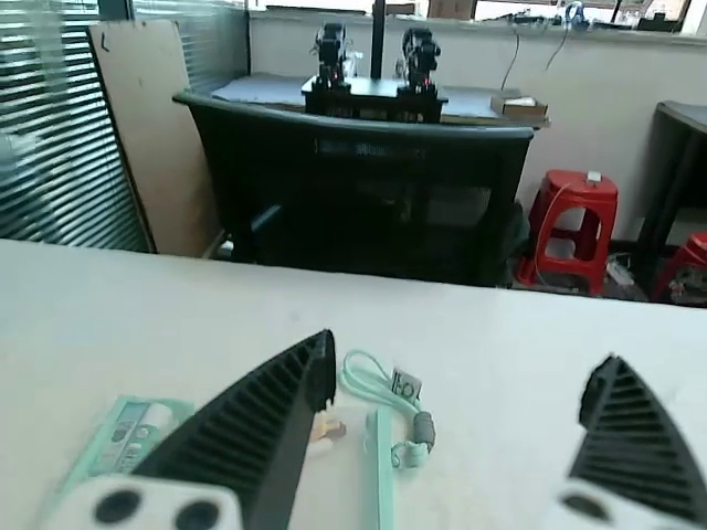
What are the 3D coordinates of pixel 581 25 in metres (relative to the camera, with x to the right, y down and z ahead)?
(0.842, -0.928, 1.935)

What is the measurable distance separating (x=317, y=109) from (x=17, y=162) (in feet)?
2.242

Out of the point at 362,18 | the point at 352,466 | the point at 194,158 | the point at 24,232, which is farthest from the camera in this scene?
the point at 362,18

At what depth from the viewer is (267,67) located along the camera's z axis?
2081mm

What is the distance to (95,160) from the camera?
1.135 metres

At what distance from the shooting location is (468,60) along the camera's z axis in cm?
203.2

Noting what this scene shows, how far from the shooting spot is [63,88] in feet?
3.367

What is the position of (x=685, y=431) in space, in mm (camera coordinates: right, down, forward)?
(272, 141, 423)

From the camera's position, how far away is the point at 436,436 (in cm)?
40.5

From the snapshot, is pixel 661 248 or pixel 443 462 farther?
pixel 661 248

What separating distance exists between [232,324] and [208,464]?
46.1 cm

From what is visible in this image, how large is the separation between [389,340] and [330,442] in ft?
0.485

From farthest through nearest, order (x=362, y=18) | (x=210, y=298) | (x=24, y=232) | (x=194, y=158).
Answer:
1. (x=362, y=18)
2. (x=194, y=158)
3. (x=24, y=232)
4. (x=210, y=298)

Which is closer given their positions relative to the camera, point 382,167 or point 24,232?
point 382,167

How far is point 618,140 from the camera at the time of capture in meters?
2.119

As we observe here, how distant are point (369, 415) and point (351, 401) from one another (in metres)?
0.023

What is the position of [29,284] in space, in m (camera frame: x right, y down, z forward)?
(-0.388, 0.022, 0.578)

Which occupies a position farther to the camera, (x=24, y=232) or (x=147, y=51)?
(x=147, y=51)

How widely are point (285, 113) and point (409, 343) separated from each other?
0.317 metres

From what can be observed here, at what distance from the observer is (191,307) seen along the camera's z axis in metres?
0.554

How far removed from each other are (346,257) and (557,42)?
167.0 centimetres

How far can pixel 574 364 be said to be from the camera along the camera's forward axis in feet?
1.622

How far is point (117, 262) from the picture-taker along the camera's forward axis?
0.634m
